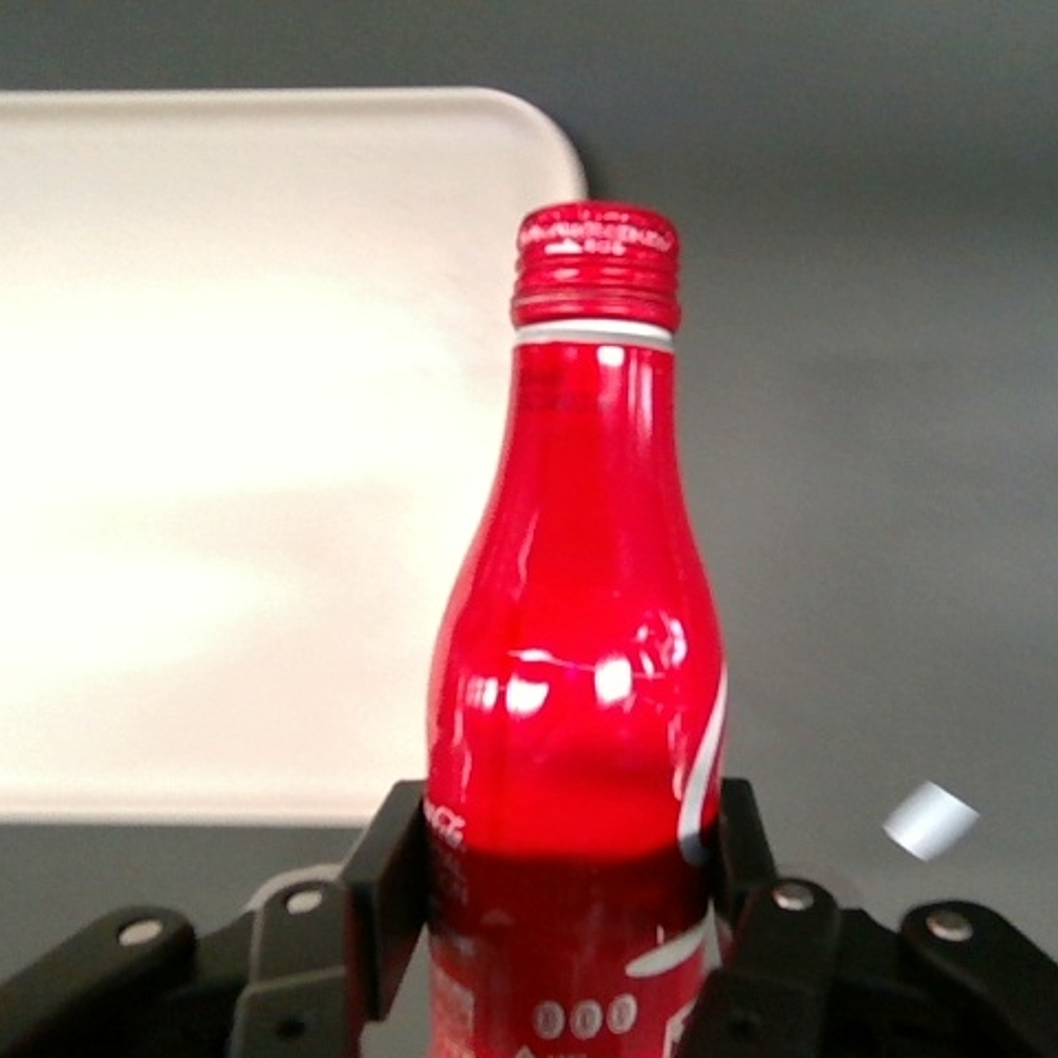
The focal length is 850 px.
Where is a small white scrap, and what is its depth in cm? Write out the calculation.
Pixel: (926, 818)
Endpoints: (902, 849), (955, 796)
Size in the image = sqrt((955 - 902)**2 + (849 - 796)**2) = 75 px
True size ~ 3.1 cm
Depth = focal length * true size / size in the image = 850 * 3.1 / 75 = 35.1 cm
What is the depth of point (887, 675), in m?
0.336
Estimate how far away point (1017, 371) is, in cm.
31.4
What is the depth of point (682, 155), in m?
0.299
